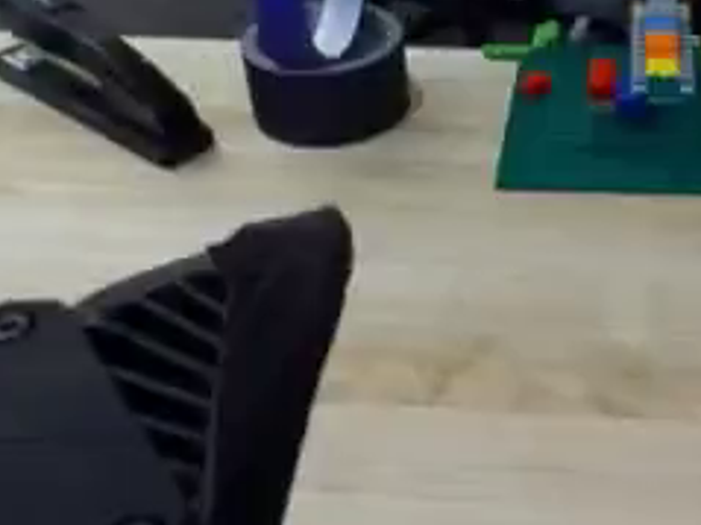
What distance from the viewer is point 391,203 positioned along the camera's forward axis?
57.8 cm

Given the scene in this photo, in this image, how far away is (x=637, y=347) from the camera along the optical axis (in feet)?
1.54

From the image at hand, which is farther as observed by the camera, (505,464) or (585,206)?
(585,206)

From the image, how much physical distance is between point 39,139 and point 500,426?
0.35 metres

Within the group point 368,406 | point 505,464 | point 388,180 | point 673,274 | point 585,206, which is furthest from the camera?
point 388,180

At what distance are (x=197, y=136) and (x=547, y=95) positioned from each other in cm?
20.3

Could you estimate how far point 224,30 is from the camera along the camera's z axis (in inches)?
104.77

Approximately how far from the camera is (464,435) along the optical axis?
1.472ft

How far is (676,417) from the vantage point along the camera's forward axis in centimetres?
43.7

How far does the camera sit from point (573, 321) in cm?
49.0

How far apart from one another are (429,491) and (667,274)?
0.536 ft

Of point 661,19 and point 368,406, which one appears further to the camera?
point 661,19

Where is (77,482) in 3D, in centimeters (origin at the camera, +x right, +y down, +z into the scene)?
(-2.8, 2.3, 12.6)

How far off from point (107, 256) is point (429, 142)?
181mm

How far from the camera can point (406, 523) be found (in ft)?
1.38

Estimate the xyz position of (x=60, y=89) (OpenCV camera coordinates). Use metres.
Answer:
(-0.171, -0.106, 0.692)

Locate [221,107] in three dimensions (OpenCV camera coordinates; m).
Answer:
(-0.076, -0.095, 0.678)

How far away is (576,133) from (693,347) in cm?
18.1

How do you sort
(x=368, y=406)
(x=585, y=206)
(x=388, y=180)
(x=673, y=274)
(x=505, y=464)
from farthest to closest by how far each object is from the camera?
(x=388, y=180) > (x=585, y=206) > (x=673, y=274) > (x=368, y=406) > (x=505, y=464)

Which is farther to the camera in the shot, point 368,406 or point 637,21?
point 637,21

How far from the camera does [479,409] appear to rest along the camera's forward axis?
458 mm

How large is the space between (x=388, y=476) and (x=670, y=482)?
11.0cm

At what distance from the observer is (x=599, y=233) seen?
53.7 centimetres
